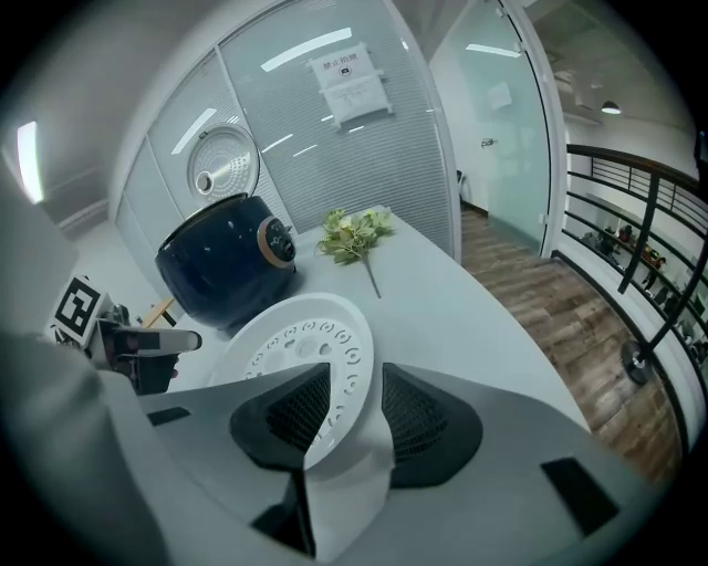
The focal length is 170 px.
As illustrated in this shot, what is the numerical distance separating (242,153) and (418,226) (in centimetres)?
105.1

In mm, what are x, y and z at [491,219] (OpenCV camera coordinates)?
(1789, -805, 1708)

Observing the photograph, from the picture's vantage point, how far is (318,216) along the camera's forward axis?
3.585ft

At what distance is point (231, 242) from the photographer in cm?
23.2

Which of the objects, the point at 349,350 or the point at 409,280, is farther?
the point at 409,280

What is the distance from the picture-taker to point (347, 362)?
0.563ft

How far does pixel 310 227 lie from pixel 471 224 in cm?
200.8

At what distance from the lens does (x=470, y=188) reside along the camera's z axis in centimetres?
197.6

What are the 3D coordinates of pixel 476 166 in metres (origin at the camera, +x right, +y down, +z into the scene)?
(1.603, -1.500, 1.611)

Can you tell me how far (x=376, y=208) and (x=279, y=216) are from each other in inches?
29.35

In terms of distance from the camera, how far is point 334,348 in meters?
0.192

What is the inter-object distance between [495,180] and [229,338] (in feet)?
8.241

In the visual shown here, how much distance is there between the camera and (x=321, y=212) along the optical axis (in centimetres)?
107.9

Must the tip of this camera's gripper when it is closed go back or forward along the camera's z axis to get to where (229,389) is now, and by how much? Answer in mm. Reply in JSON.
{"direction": "back", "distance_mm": 48}

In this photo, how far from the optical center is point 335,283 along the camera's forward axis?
326mm

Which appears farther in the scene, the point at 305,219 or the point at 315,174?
the point at 305,219

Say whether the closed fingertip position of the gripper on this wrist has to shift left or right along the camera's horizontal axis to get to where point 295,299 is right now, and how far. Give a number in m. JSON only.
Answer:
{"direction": "left", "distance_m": 0.078}

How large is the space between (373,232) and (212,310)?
1.186 feet

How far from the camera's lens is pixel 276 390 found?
0.215 feet

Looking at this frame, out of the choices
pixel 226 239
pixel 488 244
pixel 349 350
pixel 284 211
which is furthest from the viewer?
pixel 488 244

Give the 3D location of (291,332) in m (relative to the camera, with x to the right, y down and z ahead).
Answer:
(-0.094, 0.078, 0.245)

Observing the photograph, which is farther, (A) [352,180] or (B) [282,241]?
(A) [352,180]

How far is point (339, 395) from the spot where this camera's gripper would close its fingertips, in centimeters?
7.3

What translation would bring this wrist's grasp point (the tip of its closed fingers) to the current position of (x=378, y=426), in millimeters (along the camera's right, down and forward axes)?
(30, 70, 9)

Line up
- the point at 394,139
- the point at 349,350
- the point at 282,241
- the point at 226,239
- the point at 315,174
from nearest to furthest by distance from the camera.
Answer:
the point at 349,350, the point at 226,239, the point at 282,241, the point at 394,139, the point at 315,174

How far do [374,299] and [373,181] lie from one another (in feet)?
3.113

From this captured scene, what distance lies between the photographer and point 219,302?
9.51 inches
